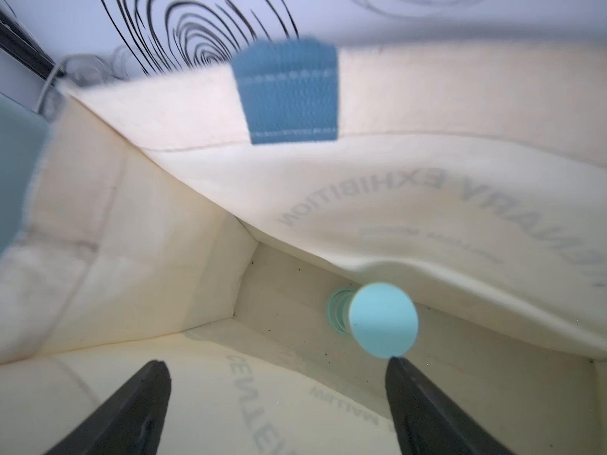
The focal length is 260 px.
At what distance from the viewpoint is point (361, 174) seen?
120 mm

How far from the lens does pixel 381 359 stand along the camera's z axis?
0.824ft

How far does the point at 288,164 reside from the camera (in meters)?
0.12

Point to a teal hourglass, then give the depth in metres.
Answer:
(382,324), 0.171 metres

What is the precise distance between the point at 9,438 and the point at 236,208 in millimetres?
126

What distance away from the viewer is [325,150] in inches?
4.27

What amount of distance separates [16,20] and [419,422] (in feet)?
2.62

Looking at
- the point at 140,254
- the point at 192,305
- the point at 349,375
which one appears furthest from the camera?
the point at 349,375

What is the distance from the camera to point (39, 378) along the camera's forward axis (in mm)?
93

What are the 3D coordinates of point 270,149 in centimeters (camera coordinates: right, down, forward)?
(-1.5, -3.2, 11.0)

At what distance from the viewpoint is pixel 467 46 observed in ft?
0.24

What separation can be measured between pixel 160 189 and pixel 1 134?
1.066 ft

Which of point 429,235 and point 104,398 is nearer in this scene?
point 104,398

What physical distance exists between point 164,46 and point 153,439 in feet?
1.58

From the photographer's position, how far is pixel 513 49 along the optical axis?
71 millimetres

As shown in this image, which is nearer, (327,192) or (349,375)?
(327,192)

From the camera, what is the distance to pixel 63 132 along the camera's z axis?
0.301ft

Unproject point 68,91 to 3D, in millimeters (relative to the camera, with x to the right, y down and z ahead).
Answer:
(-93, -51, 91)
